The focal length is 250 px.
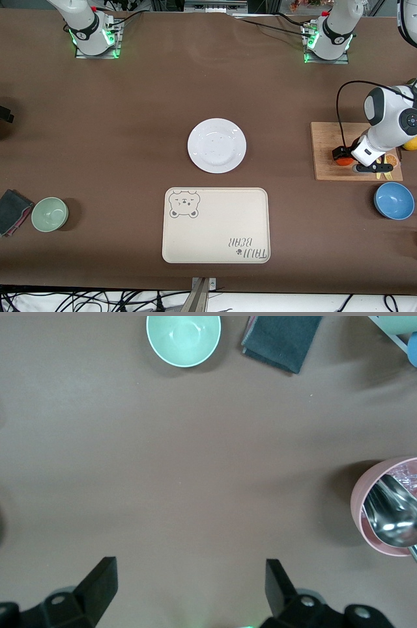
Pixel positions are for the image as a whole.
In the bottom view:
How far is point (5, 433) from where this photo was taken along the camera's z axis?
1.626 feet

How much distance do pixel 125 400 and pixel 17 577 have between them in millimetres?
491

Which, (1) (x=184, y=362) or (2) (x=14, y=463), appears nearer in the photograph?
(1) (x=184, y=362)

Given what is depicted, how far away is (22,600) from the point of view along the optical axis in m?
0.601

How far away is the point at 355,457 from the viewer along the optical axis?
1.696ft

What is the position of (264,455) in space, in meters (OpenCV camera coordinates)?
(0.111, -0.036, 0.514)

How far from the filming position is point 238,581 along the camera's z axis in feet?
1.949

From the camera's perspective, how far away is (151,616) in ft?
2.025

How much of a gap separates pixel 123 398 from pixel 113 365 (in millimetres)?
62

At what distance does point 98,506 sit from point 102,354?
304mm

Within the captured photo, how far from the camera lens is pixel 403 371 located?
0.473 metres

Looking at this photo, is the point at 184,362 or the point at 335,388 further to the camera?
the point at 335,388

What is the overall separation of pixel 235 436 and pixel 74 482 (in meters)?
0.348

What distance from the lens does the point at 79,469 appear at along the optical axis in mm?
517

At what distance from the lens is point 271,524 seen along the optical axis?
555 millimetres

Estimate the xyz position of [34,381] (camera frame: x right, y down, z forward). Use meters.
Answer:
(-0.331, -0.172, 0.471)

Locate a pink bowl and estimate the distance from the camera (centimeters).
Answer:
(360,500), 46.0 centimeters

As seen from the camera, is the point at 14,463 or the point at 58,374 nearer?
the point at 58,374
